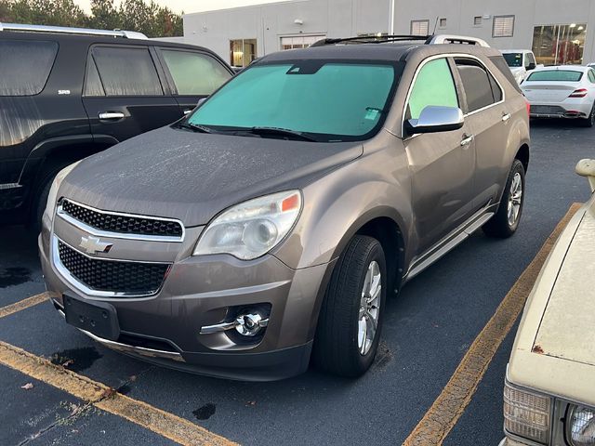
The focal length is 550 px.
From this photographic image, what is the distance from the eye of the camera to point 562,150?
10.5 m

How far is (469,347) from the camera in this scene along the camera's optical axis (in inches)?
131

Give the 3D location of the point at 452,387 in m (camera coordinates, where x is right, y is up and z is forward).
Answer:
(0.83, -0.88, 2.91)

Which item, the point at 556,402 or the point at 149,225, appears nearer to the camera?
the point at 556,402

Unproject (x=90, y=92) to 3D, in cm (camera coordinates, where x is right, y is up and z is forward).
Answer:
(-187, 118, 495)

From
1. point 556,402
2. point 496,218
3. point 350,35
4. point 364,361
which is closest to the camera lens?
point 556,402

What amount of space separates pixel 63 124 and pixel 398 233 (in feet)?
10.0

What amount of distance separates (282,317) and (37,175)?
3.03 meters

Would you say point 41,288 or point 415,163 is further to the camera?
point 41,288

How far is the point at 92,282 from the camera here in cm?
265

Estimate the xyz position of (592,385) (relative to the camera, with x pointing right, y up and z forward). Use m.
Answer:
(0.82, -0.45, 1.52)

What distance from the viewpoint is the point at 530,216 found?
19.9 feet

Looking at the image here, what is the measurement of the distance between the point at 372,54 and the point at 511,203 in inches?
93.2

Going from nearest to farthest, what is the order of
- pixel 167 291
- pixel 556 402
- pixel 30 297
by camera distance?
pixel 556 402
pixel 167 291
pixel 30 297

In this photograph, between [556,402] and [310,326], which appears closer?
[556,402]

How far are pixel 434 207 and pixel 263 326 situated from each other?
1655 millimetres

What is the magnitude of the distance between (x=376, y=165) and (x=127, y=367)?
181cm

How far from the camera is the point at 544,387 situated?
158 cm

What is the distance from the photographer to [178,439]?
2.53 m

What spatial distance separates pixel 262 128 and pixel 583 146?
32.2 ft

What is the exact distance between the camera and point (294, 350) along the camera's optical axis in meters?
2.56

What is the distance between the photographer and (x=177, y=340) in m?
2.49

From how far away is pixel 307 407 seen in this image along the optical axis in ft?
9.05
